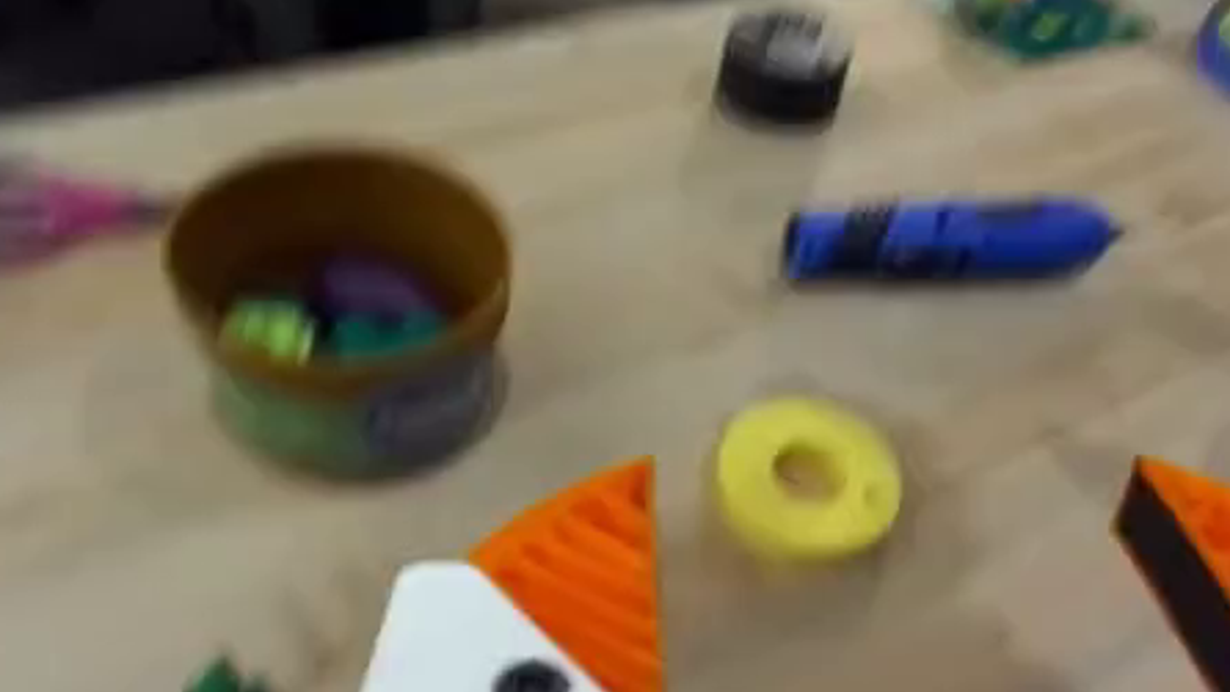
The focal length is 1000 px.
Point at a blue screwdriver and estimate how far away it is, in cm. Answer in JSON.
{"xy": [1038, 238], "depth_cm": 58.1}
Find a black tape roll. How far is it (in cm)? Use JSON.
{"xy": [787, 53], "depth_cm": 68.4}
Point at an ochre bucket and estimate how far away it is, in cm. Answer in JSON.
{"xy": [370, 417], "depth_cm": 40.0}
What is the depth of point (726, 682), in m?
0.42
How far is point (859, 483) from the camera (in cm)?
47.4
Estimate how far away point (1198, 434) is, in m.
0.56
